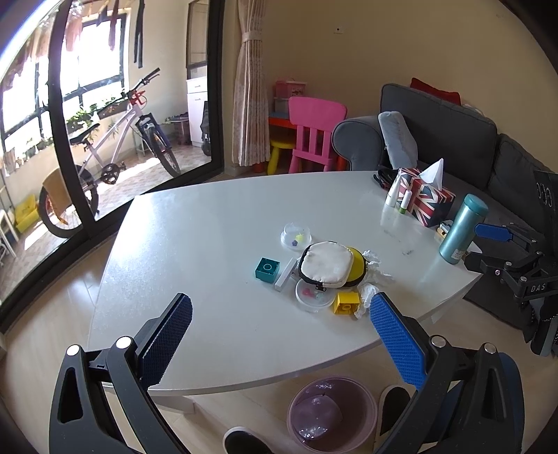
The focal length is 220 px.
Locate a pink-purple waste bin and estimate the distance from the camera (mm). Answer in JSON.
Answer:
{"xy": [331, 414], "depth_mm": 477}

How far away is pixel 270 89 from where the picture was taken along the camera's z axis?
1422mm

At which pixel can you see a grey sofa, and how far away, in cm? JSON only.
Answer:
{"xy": [453, 140], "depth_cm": 84.2}

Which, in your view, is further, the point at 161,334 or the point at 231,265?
the point at 231,265

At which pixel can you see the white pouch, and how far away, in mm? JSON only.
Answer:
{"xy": [326, 264], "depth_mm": 323}

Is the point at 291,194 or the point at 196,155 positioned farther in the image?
the point at 196,155

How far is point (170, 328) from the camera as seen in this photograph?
83mm

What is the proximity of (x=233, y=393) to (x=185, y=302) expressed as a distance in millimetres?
651

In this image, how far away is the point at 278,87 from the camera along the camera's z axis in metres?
1.42

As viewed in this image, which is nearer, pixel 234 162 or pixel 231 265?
pixel 231 265

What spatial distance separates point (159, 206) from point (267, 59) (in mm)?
1474

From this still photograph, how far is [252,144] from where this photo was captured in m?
1.42

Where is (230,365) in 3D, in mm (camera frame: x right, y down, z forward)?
(-67, 166, 238)

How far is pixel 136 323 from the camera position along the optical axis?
10.31 inches

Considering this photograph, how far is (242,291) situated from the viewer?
0.33 meters

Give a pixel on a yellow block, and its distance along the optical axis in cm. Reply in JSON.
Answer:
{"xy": [346, 303], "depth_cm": 29.1}

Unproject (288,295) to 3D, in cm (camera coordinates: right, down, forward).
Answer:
(0.9, 9.2, 32.9)

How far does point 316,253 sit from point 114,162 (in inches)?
60.50

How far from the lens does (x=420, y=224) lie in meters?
0.50

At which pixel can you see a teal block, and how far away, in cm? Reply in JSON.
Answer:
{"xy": [267, 269], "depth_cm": 34.9}

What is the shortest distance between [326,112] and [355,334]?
1.18 meters

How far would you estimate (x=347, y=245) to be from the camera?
424 millimetres
